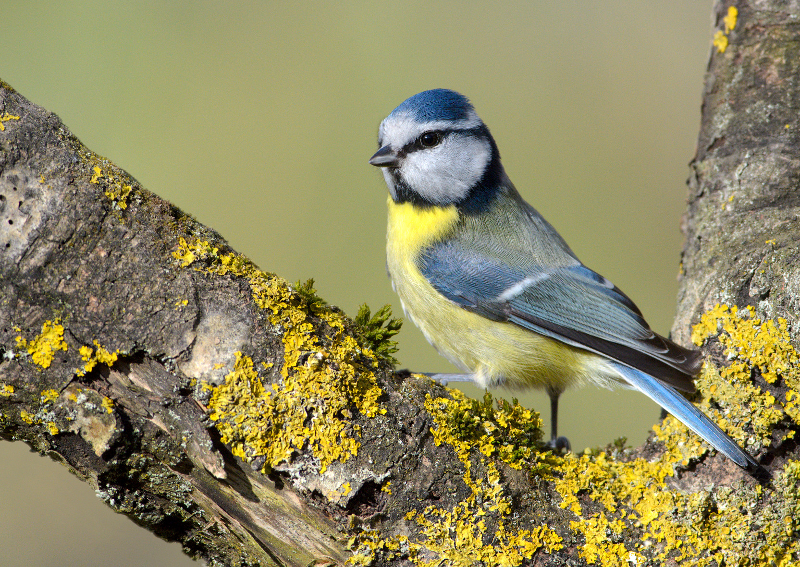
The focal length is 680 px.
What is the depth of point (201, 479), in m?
0.095
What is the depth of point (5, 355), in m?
0.088
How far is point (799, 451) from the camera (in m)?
0.111
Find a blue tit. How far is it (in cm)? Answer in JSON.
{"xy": [510, 274], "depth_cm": 14.2}
